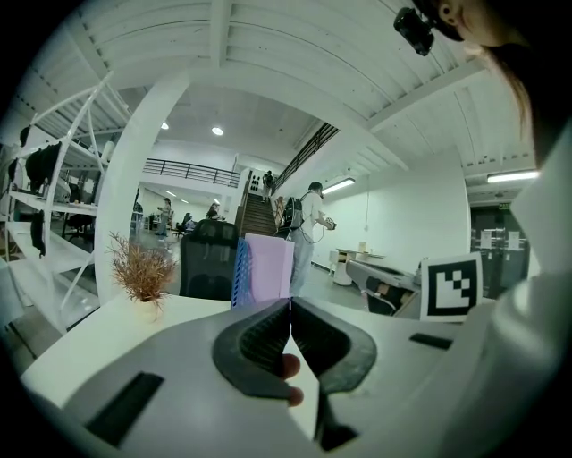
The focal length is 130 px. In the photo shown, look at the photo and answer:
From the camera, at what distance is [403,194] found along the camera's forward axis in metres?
2.05

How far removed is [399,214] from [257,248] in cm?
278.6

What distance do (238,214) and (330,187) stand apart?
7.551ft

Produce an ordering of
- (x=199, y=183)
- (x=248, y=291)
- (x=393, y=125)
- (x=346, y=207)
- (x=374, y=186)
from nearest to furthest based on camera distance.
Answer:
(x=248, y=291)
(x=393, y=125)
(x=374, y=186)
(x=346, y=207)
(x=199, y=183)

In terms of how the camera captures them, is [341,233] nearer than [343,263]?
No

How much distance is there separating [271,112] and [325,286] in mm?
6460

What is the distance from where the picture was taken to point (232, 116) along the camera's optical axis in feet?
15.36

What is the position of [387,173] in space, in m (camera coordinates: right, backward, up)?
(2.125, -2.385, 1.227)

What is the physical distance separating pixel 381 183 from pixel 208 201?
7090 mm

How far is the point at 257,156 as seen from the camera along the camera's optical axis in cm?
642.9

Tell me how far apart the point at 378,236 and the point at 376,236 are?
4.8 cm

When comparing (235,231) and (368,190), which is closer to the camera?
(235,231)

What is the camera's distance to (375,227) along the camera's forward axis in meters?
2.58

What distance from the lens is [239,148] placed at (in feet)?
19.93

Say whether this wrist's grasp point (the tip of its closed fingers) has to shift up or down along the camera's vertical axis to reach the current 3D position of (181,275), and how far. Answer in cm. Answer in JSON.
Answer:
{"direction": "down", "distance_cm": 26.9}

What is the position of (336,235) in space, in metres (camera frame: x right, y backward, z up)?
(1.367, -3.697, -0.130)

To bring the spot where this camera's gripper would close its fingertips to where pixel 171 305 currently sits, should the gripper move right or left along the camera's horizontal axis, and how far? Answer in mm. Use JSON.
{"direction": "left", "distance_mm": 486}

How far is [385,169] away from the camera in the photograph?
242.4 centimetres

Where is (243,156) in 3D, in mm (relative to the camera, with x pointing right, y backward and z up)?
(-2484, -6742, 4181)

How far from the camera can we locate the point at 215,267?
914 millimetres

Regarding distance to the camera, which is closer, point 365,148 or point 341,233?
point 365,148

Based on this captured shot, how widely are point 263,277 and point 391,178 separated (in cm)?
318.4

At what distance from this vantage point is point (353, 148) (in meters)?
1.95

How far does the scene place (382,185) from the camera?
2488 mm

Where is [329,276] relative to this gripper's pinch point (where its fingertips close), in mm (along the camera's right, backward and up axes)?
(1016, -3083, -1088)

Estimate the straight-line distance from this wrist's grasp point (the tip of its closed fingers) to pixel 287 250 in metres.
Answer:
0.23

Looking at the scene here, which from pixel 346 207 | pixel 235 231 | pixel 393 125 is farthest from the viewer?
pixel 346 207
